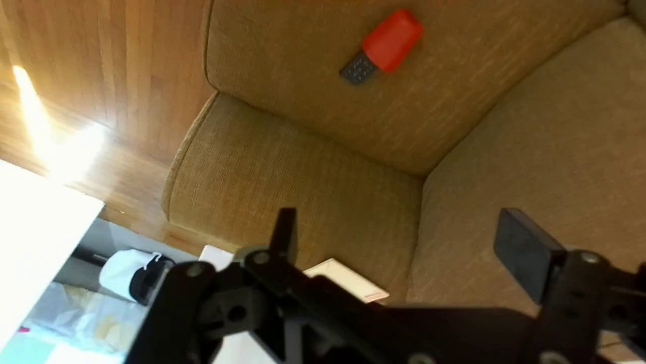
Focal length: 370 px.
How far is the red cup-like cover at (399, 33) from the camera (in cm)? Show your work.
True size ≈ 9.5 cm
Opposite edges: (372, 61), (414, 19)
Size in the image = sqrt((414 - 372)^2 + (61 - 19)^2) = 59 px
Distance from the camera = focal length * true size / size in the image = 370 * 9.5 / 59 = 59.6 cm
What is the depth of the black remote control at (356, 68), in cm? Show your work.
True size ≈ 5.1 cm
Opposite edges: (349, 60), (366, 79)
Size in the image = sqrt((366 - 349)^2 + (79 - 60)^2) = 25 px
Distance from the camera = focal length * true size / size in the image = 370 * 5.1 / 25 = 75.5 cm
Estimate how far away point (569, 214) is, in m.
0.52
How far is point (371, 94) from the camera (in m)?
0.77
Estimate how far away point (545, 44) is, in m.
0.62
